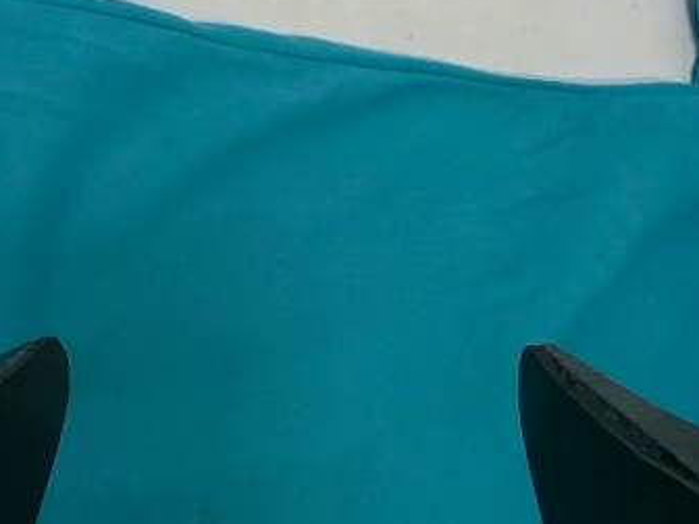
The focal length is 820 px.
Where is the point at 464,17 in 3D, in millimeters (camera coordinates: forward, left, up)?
(302, -42, 90)

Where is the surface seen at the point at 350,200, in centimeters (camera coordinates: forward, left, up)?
(27.2, 0.0, 2.0)

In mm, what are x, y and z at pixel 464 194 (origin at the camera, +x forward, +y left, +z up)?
(296, -41, 24)

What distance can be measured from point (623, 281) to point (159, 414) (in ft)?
0.640

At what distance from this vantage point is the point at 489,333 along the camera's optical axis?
0.299 m

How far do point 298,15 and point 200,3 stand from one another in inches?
1.33

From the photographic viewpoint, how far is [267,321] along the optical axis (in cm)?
25.6

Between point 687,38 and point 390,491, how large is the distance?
0.238 m

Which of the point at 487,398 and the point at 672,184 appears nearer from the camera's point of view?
the point at 487,398

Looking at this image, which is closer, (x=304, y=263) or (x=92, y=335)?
(x=92, y=335)

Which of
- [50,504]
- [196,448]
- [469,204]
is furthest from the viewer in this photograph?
[469,204]

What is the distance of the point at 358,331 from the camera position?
0.272 m

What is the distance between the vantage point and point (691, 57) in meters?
0.364

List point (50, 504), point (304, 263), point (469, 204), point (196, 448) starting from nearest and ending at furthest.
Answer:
point (50, 504) → point (196, 448) → point (304, 263) → point (469, 204)

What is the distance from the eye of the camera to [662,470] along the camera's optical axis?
89mm

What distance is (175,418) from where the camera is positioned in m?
0.240

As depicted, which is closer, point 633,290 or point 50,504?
point 50,504

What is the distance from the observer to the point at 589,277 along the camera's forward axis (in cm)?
32.4

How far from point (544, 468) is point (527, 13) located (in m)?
0.225

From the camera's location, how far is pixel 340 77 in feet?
0.894

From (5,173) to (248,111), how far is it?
2.97 inches

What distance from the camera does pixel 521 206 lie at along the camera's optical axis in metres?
0.309

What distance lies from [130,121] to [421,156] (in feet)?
0.336
